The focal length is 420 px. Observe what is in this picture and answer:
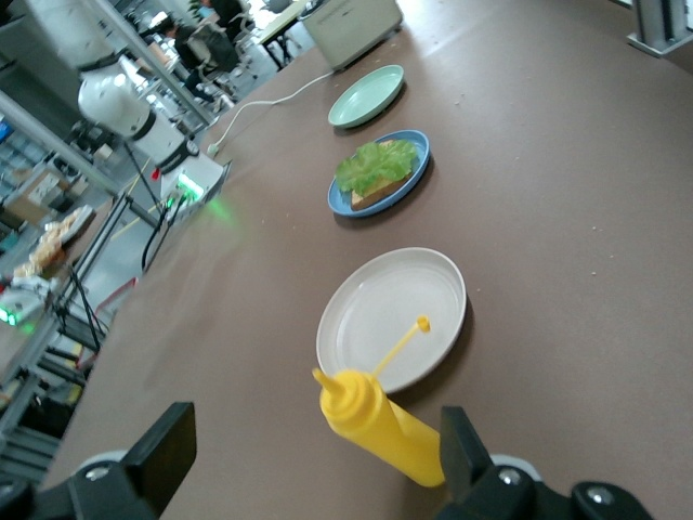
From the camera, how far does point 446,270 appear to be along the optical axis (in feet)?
1.61

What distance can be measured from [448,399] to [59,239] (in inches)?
85.84

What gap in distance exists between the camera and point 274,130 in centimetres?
126.2

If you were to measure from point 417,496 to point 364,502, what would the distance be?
5.4 centimetres

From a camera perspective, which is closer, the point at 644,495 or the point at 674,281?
the point at 644,495

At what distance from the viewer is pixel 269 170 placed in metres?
1.07

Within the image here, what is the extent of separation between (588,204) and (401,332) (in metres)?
0.25

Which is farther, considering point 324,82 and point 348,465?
point 324,82

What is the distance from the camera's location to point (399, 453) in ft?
1.05

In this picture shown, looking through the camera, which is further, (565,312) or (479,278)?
(479,278)

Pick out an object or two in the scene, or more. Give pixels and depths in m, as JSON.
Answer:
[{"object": "mustard bottle", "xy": [381, 426], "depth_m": 0.298}]

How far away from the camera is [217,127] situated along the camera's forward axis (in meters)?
1.74

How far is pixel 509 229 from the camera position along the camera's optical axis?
497mm

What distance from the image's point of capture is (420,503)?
1.182 ft

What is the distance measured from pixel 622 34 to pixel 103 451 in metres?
1.04

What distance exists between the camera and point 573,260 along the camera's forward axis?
0.42m

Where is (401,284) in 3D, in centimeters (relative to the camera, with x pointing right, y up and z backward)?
(6.6, -2.9, -53.1)

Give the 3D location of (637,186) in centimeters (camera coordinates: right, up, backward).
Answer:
(30.0, 7.8, -43.2)
